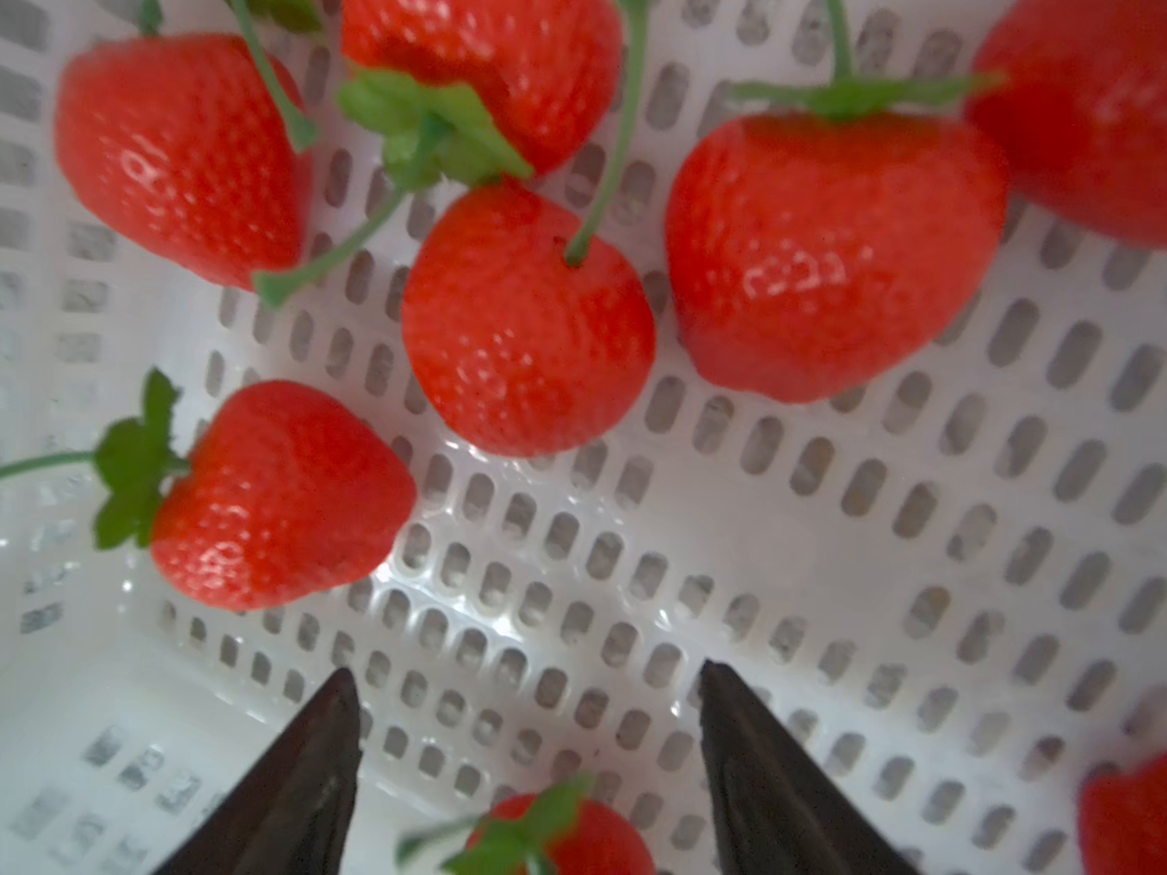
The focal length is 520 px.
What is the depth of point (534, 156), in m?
0.076
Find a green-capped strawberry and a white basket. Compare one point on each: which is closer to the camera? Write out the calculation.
Green-capped strawberry: pixel (834, 215), depth ≈ 6.0 cm
White basket: pixel (996, 557), depth ≈ 9.5 cm
Compare the depths: 6.0 < 9.5
Closer: green-capped strawberry
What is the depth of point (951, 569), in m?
0.097
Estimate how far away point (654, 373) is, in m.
0.102
